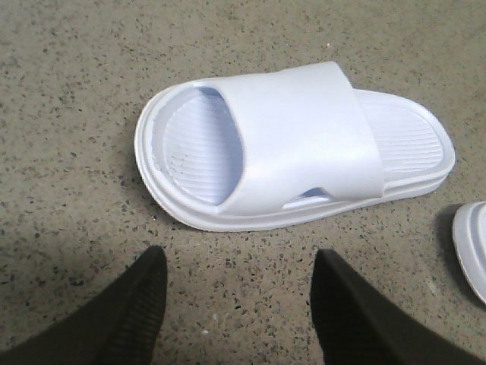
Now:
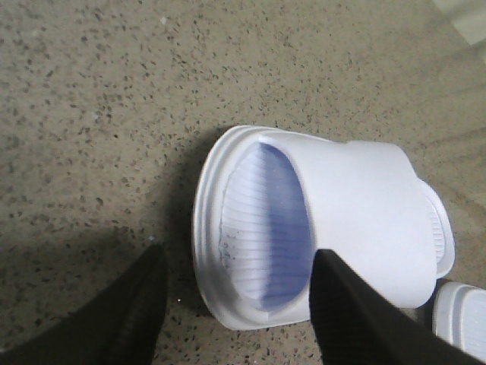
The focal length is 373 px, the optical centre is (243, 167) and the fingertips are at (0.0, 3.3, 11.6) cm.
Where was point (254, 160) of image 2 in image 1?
[197, 104]
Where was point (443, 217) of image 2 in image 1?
[436, 125]
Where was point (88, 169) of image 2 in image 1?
[61, 134]
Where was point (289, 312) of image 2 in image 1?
[232, 201]
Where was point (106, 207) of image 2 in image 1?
[79, 158]
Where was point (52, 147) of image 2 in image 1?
[31, 123]
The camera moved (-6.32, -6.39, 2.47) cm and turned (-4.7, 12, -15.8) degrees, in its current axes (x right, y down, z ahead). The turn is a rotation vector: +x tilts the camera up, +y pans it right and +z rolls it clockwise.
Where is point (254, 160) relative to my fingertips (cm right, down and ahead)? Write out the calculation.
Same point in image 1: (197, 104)
Lens distortion: small
With the camera's turn undone = (197, 104) rotated by (4.7, -12, 15.8) degrees = (139, 47)
Shift in x = 139 - 254 = -115 px
Pixels from centre = 139 - 243 = -104 px
Depth = (focal length · move right - pixels from centre · move ahead) / shift = (373 · (-6.32) - (-104) · 2.47) / (-115) = (-2357.36 - (-256.88)) / (-115) = -2100.48 / (-115) = 18.3 cm
Right of the camera = (x - centre x) · depth / focal length = (254 - 243) · 18.3 / 373 = 0.5 cm
Down from the camera = (y - centre y) · depth / focal length = (160 - 167) · 18.3 / 373 = -0.3 cm
Offset = (right, down, depth) - fingertips = (0.5, -0.3, 18.3) - (0.0, 3.3, 11.6) = (0.5, -3.6, 6.7) cm
If I closed now, would that point be between the fingertips? no
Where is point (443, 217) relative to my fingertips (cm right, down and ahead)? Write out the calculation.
Same point in image 1: (436, 125)
Lens distortion: small
With the camera's turn undone = (436, 125) rotated by (4.7, -12, 15.8) degrees = (355, 139)
Shift in x = 355 - 443 = -88 px
Pixels from centre = 355 - 243 = 112 px
Depth = (focal length · move right - pixels from centre · move ahead) / shift = (373 · (-6.32) - 112 · 2.47) / (-88) = (-2357.36 - 276.64) / (-88) = -2634 / (-88) = 29.9 cm
Right of the camera ≈ 15.8 cm
Down from the camera ≈ 3.9 cm
Offset = (right, down, depth) - fingertips = (15.8, 3.9, 29.9) - (0.0, 3.3, 11.6) = (15.8, 0.6, 18.3) cm
If I closed now, would that point be between the fingertips? no
